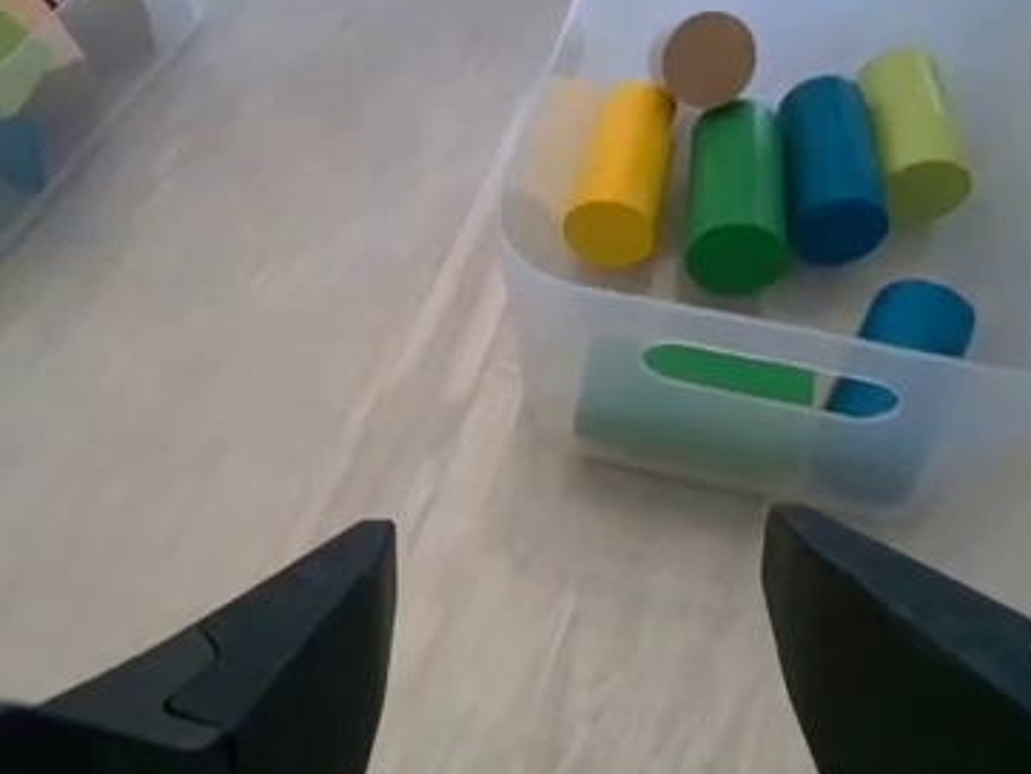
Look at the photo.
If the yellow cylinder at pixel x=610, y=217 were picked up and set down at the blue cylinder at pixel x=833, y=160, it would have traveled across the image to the right.
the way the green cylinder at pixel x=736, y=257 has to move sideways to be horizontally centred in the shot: left.
